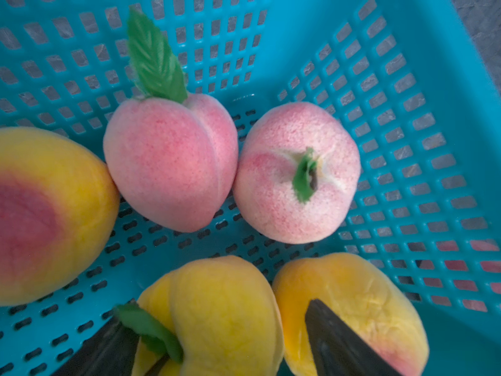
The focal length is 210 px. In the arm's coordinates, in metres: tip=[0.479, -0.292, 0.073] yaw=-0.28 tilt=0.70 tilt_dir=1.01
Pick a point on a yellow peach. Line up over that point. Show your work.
Yellow peach: at (209, 319)
Going straight down, the gripper lands at: (222, 309)
Error right in the picture ≈ -0.007 m
Error up in the picture ≈ -0.001 m
Picture right, in the arm's axes = (cos(yaw), sin(yaw)) = (cos(-0.28), sin(-0.28)) = (0.961, -0.276)
Picture up, in the arm's axes = (-sin(yaw), cos(yaw)) = (0.276, 0.961)
Move = error right × picture right + error up × picture up = -0.007 × (0.961, -0.276) + (-0.001) × (0.276, 0.961) = (-0.007, 0.001) m
Goal = tip + move = (0.479, -0.292) + (-0.007, 0.001) = (0.472, -0.291) m
Distance to move = √((-0.007)² + 0.001²) = 0.007 m
Already lined up (within 0.02 m)? 0.007 < 0.02, so yes
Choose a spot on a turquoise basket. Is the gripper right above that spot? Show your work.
Turquoise basket: at (411, 163)
Going straight down, the gripper lands at: (222, 309)
Error right in the picture ≈ 0.103 m
Error up in the picture ≈ 0.066 m
Picture right, in the arm's axes = (cos(yaw), sin(yaw)) = (cos(-0.28), sin(-0.28)) = (0.961, -0.276)
Picture up, in the arm's axes = (-sin(yaw), cos(yaw)) = (0.276, 0.961)
Move = error right × picture right + error up × picture up = 0.103 × (0.961, -0.276) + 0.066 × (0.276, 0.961) = (0.117, 0.035) m
Goal = tip + move = (0.479, -0.292) + (0.117, 0.035) = (0.596, -0.257) m
Distance to move = √(0.117² + 0.035²) = 0.122 m
Lined up (within 0.02 m)? 0.122 ≥ 0.02, so no
